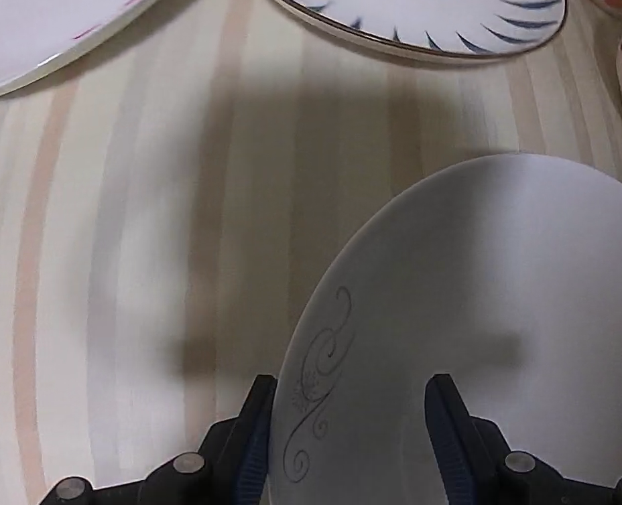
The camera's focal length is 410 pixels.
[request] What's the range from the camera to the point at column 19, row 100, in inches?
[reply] I'd estimate 6.0 inches.
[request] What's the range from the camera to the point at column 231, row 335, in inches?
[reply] I'd estimate 5.5 inches.
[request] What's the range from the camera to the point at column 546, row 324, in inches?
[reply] I'd estimate 5.4 inches.
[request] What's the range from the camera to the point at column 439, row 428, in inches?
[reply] I'd estimate 3.5 inches.
